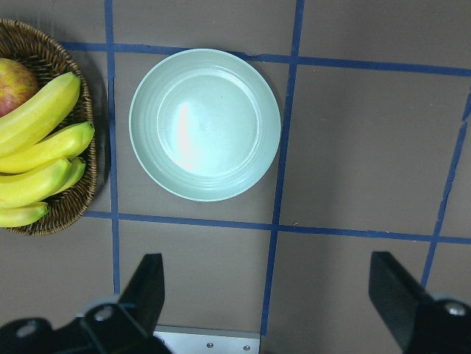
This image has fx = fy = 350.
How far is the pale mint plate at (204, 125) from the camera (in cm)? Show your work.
Physical size ~ 19.8 cm
Edges: (204, 49), (204, 201)
Apparent size = 201 - 49 = 152 px
Distance = focal length * physical size / apparent size = 350 * 19.8 / 152 = 45.6 cm
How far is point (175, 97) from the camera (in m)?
0.455
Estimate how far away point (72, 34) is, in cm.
44.3
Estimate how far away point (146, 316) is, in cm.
11.9
